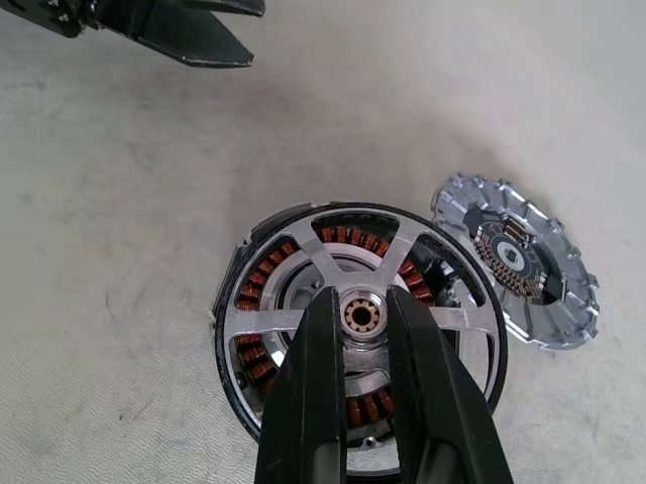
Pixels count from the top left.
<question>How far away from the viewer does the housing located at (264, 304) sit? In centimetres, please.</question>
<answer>11.2 centimeters.</answer>
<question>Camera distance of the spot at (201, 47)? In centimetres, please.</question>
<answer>17.1 centimeters.</answer>
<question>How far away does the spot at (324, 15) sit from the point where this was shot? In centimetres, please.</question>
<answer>27.4 centimeters.</answer>
